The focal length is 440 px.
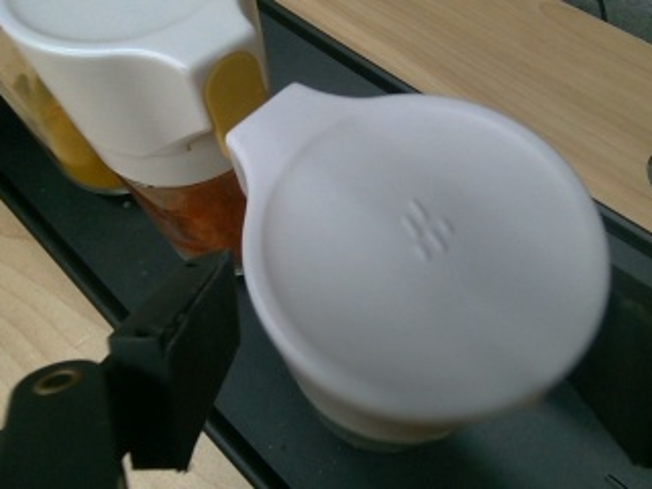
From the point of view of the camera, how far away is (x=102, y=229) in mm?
227

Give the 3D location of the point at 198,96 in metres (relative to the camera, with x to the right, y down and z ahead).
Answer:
(-0.028, -0.033, 0.099)

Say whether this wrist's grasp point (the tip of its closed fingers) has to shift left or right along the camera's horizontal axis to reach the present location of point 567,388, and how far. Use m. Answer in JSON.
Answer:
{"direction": "right", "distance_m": 0.087}

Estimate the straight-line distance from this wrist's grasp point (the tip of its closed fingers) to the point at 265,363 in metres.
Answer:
0.100

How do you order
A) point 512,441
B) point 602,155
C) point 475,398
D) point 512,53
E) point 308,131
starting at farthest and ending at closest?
point 512,53
point 602,155
point 512,441
point 308,131
point 475,398

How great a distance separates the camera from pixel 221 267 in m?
0.088

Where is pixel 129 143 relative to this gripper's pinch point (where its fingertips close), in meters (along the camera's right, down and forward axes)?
(-0.065, -0.035, 0.006)

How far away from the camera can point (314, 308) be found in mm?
68

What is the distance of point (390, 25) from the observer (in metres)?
0.301

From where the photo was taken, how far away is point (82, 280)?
0.209 meters

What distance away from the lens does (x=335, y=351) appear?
65mm

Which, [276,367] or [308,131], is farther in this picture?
[276,367]

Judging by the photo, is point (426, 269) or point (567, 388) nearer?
point (426, 269)

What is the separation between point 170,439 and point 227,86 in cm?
7.3

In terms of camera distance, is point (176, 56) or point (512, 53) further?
point (512, 53)

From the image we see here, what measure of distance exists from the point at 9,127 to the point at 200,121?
221 mm

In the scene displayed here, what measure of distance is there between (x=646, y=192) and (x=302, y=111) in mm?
234

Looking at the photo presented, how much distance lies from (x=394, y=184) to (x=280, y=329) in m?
0.032

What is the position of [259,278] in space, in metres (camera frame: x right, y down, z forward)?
(-0.010, 0.005, 0.070)

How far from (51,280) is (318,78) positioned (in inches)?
7.24

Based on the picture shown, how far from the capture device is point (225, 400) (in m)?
0.187

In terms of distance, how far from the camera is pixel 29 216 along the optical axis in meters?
0.226

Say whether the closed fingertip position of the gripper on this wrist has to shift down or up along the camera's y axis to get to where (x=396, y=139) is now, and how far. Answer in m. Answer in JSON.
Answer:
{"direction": "up", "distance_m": 0.028}

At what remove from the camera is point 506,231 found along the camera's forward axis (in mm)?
71

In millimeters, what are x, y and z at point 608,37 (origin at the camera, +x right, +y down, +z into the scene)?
(189, -139, 287)

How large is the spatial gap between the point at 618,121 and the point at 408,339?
0.869 feet

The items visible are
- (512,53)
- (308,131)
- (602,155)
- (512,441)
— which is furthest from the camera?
(512,53)
